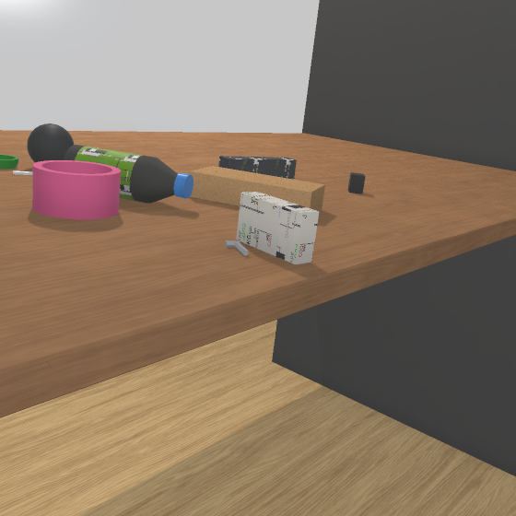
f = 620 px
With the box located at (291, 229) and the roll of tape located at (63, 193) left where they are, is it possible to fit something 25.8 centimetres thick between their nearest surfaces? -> No.
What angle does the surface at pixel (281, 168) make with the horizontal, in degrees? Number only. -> 90
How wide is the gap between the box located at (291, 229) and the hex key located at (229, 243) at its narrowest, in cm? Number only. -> 1.2
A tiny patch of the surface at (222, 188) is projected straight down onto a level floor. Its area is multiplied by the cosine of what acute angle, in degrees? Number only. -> 90
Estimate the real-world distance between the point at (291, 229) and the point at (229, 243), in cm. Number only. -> 7.0
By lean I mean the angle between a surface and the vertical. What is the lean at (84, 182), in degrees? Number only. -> 0
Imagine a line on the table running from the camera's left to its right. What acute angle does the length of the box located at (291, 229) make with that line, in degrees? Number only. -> 49
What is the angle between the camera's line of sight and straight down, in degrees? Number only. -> 74
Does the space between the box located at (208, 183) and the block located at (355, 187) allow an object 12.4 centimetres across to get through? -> Yes.
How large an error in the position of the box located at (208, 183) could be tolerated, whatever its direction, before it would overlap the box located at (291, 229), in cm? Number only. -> 14.4
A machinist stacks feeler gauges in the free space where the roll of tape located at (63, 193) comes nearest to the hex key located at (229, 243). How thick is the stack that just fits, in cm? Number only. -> 14.7
